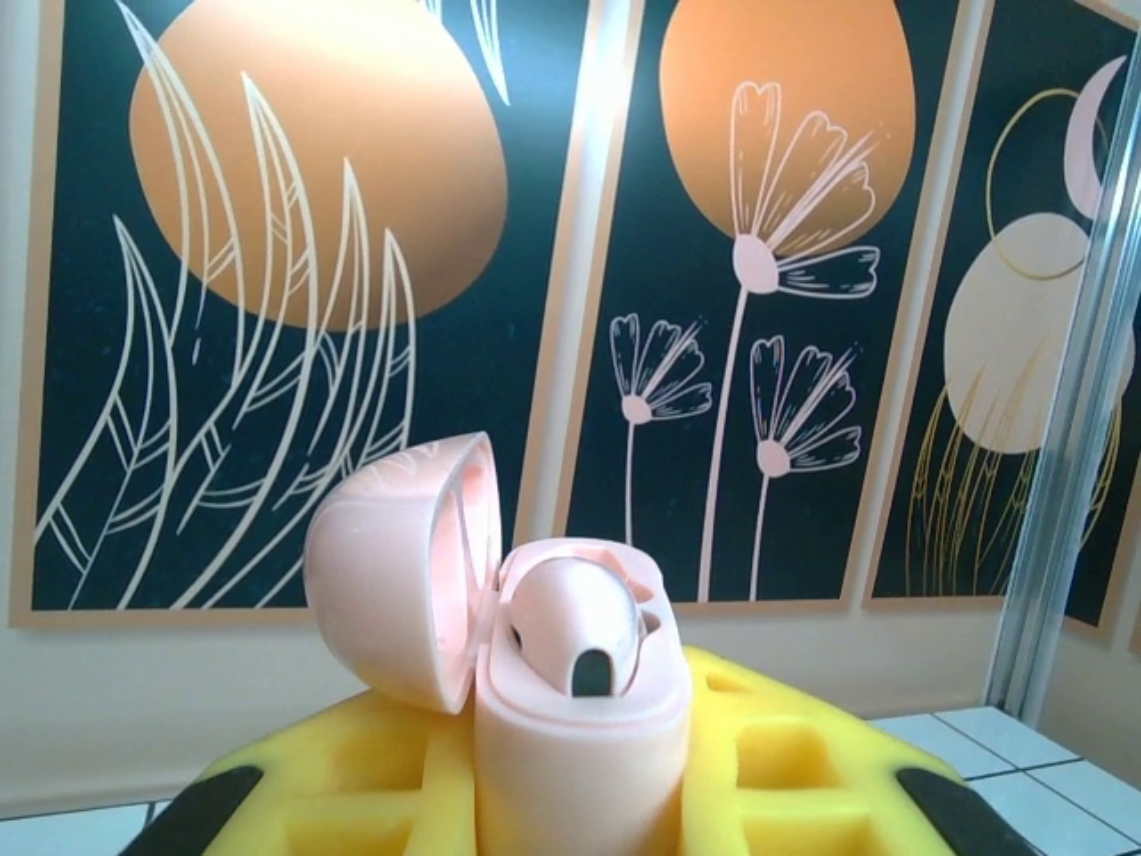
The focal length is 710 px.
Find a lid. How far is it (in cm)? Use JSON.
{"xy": [405, 539], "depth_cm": 6.2}
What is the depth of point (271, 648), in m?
0.491
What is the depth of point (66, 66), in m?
0.392
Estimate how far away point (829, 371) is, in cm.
64.2
